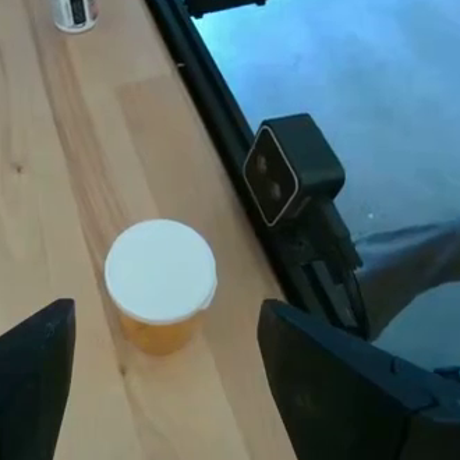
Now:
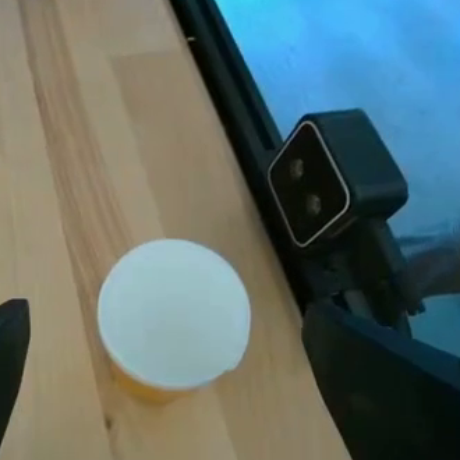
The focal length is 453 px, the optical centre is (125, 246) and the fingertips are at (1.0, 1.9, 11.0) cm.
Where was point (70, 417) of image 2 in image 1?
[93, 368]
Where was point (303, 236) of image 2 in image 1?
[271, 217]
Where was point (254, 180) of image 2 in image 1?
[235, 176]
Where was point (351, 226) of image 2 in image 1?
[307, 206]
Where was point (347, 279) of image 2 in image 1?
[311, 251]
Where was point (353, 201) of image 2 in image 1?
[300, 185]
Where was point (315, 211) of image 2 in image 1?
[278, 196]
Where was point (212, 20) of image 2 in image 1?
[197, 48]
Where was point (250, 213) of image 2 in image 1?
[233, 203]
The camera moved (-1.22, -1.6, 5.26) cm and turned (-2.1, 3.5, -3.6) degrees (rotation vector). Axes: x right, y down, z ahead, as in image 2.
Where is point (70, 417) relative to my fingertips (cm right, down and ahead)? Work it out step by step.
In image 1: (93, 368)
Lens distortion: small
Corrected for the turn = (93, 368) rotated by (2.1, -3.5, 3.6) degrees = (58, 348)
Shift in y = 348 - 417 = -69 px
Pixels from centre = 348 - 246 = 102 px
Depth = (focal length * move down - pixels from centre * move ahead) / shift = (453 * (-1.6) - 102 * 5.26) / (-69) = (-724.8 - 536.52) / (-69) = -1261.32 / (-69) = 18.3 cm
Right of the camera = (x - centre x) * depth / focal length = (70 - 125) * 18.3 / 453 = -2.2 cm
Down from the camera = (y - centre y) * depth / focal length = (417 - 246) * 18.3 / 453 = 6.9 cm
From the fingertips = (right, down, depth) - fingertips = (-2.2, 6.9, 18.3) - (1.0, 1.9, 11.0) = (-3.2, 5.0, 7.3) cm
Would the fingertips close on that exact spot? no
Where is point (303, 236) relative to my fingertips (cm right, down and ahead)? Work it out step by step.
In image 1: (271, 217)
Lens distortion: small
Corrected for the turn = (271, 217) rotated by (2.1, -3.5, 3.6) degrees = (243, 209)
Shift in x = 243 - 303 = -60 px
Pixels from centre = 243 - 125 = 118 px
Depth = (focal length * move right - pixels from centre * move ahead) / shift = (453 * (-1.22) - 118 * 5.26) / (-60) = (-552.66 - 620.68) / (-60) = -1173.34 / (-60) = 19.6 cm
Right of the camera = (x - centre x) * depth / focal length = (303 - 125) * 19.6 / 453 = 7.7 cm
Down from the camera = (y - centre y) * depth / focal length = (236 - 246) * 19.6 / 453 = -0.4 cm
From the fingertips = (right, down, depth) - fingertips = (7.7, -0.4, 19.6) - (1.0, 1.9, 11.0) = (6.7, -2.3, 8.6) cm
Would the fingertips close on that exact spot? no
